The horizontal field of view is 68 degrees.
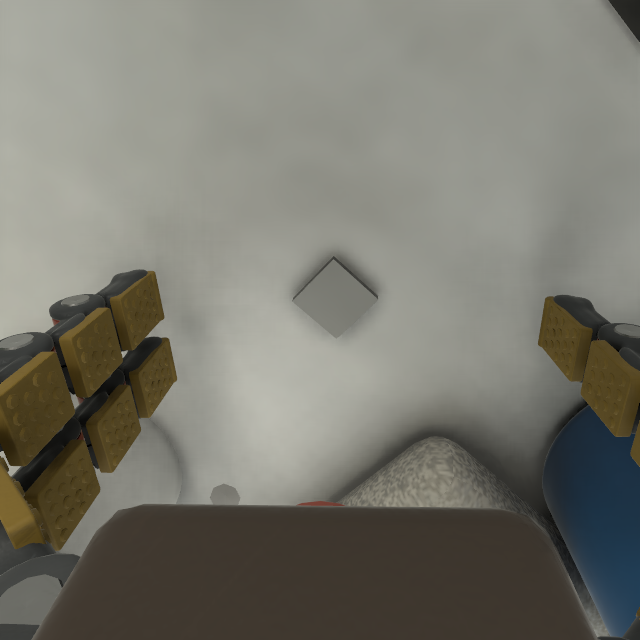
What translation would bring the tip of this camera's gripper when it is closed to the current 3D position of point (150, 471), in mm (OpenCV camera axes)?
(-84, 65, 36)

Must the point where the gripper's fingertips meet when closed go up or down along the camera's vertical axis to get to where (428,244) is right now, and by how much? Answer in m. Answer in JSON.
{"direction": "up", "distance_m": 0.030}

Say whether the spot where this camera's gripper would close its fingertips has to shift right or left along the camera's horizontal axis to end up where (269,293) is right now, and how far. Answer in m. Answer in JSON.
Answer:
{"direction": "left", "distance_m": 0.031}

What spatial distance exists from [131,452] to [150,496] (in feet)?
0.07

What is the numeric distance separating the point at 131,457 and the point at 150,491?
17mm

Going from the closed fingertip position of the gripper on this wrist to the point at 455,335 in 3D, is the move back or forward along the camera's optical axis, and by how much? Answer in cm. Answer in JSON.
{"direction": "forward", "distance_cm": 2.6}

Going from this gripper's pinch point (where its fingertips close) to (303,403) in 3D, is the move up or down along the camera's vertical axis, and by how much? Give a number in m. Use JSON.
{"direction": "down", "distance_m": 0.037}

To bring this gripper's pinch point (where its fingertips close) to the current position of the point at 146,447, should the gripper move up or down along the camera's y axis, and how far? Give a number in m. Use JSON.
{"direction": "down", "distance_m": 0.055}

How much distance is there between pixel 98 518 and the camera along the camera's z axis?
17.0 centimetres

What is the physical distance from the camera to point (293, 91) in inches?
6.30

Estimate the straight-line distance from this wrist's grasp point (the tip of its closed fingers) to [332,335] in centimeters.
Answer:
2.5

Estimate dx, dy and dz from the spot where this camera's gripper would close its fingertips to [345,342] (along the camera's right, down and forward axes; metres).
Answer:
(0.001, 0.008, 0.031)

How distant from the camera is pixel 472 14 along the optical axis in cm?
14.8

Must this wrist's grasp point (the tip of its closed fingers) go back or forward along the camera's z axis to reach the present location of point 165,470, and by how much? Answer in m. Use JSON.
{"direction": "forward", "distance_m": 0.046}

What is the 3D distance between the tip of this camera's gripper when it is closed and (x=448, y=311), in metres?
0.05

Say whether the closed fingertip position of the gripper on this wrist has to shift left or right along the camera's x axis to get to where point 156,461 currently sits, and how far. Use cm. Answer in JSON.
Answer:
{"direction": "left", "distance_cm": 8.3}

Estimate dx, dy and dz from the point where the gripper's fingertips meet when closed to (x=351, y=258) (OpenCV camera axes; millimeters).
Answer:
(2, -25, 15)

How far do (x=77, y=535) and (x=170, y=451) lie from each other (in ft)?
0.22

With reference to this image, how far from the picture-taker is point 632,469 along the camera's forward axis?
166 mm

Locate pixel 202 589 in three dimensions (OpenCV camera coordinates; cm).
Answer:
(-0.7, 1.6, 2.7)
